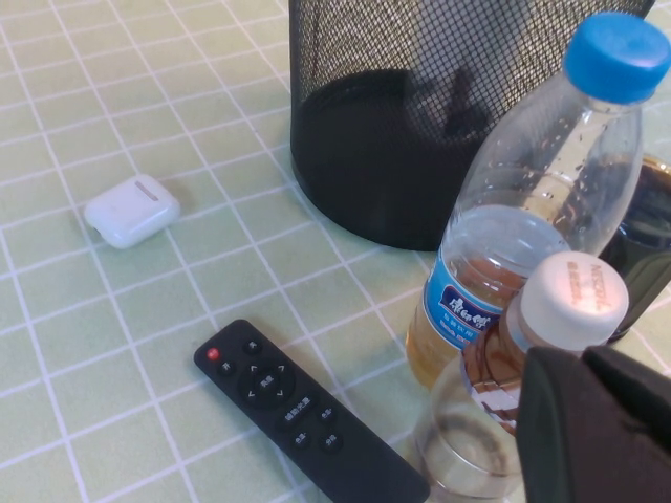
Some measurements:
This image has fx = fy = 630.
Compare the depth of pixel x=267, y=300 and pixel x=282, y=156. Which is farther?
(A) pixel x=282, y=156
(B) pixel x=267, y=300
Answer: A
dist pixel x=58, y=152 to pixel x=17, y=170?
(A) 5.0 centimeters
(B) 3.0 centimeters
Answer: B
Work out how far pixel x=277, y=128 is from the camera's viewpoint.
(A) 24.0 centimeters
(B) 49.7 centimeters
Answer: B
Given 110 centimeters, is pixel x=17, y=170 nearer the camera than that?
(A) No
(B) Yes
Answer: B
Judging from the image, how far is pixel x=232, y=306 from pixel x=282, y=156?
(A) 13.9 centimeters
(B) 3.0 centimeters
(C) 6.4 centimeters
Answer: A
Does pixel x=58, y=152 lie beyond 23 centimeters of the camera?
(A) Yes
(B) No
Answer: A
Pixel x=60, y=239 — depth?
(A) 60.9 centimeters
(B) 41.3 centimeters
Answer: B
